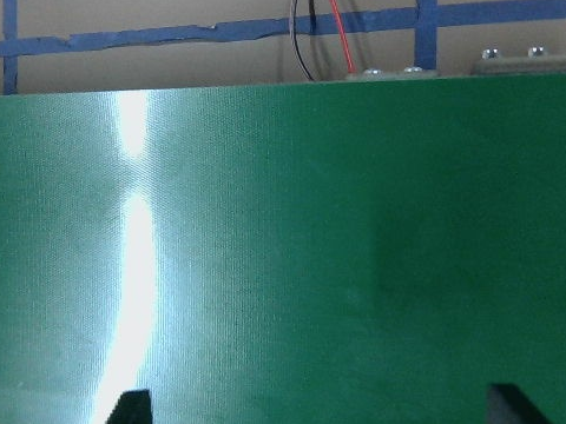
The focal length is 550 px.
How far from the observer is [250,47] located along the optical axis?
28.0 cm

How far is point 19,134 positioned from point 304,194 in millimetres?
133

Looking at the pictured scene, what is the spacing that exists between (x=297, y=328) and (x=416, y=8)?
0.522 ft

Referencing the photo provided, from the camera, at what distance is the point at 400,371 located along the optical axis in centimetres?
20.1

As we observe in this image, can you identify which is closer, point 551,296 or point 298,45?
point 551,296

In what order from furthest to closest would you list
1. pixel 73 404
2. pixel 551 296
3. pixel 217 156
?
pixel 73 404, pixel 217 156, pixel 551 296

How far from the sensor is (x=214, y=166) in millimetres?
217

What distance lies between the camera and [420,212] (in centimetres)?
19.7

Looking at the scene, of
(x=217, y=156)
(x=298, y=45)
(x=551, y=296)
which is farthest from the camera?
(x=298, y=45)

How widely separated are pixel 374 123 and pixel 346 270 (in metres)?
0.06

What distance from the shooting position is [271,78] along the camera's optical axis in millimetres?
278

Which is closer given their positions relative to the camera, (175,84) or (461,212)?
(461,212)

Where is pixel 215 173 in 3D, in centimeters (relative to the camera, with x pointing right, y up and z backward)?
(-2.7, 1.5, -21.7)

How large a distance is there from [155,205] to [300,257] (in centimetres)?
6.5

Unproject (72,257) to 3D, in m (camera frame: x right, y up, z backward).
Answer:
(-0.092, -0.020, -0.237)

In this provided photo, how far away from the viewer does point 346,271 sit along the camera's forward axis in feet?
0.67

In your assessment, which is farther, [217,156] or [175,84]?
[175,84]

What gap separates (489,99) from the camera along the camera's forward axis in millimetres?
188

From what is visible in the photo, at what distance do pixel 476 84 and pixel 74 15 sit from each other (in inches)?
9.04

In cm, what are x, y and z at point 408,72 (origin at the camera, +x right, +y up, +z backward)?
(6.0, 6.7, -25.9)

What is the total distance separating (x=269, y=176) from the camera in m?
0.21

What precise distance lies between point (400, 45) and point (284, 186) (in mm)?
103

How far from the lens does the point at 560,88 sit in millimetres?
182
